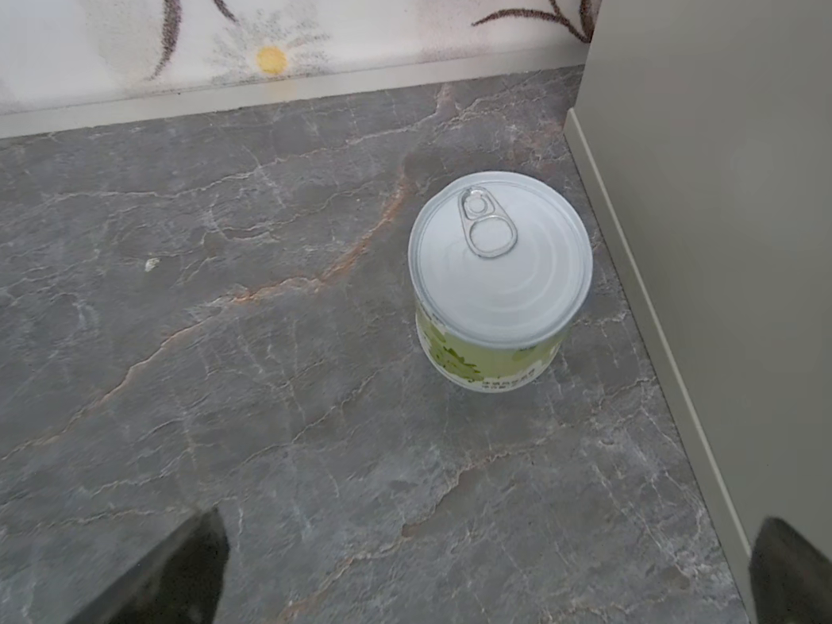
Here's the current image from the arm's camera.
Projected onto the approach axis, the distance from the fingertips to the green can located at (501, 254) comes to 129 millimeters.
